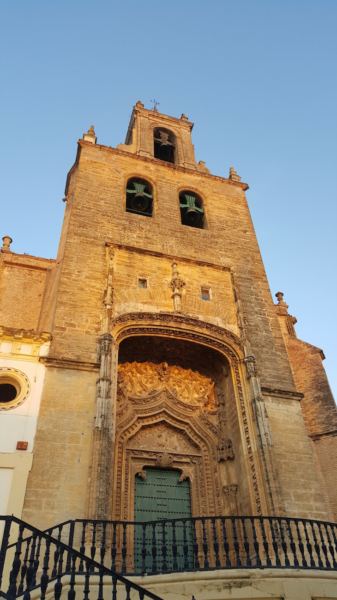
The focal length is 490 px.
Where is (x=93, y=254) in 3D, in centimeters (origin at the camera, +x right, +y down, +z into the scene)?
(-194, -116, 1270)

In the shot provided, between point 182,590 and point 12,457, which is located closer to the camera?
point 182,590

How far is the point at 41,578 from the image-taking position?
5.46m

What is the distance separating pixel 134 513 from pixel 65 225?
26.0 ft

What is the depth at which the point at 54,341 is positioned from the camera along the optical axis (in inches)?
411

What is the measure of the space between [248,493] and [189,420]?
2287mm

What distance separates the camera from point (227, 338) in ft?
40.1

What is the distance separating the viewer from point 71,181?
16.3 metres

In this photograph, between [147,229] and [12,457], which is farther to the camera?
[147,229]

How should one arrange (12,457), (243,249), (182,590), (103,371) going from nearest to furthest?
(182,590) < (12,457) < (103,371) < (243,249)

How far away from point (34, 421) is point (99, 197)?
750 centimetres

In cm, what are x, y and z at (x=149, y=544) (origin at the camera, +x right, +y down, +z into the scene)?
(-37, 470, 948)

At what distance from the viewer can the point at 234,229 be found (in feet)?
52.0

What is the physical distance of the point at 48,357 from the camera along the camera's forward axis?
1002 centimetres

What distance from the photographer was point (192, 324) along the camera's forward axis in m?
12.1

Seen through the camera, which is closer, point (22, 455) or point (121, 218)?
point (22, 455)

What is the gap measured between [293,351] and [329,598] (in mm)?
8345

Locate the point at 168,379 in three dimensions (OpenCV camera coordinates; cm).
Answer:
(-1, 199, 1241)

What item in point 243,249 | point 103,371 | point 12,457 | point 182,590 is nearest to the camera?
point 182,590

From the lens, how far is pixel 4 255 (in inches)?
566

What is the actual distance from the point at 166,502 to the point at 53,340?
4278 millimetres

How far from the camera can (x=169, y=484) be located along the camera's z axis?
11008 mm

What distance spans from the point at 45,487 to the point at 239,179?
13.5 metres
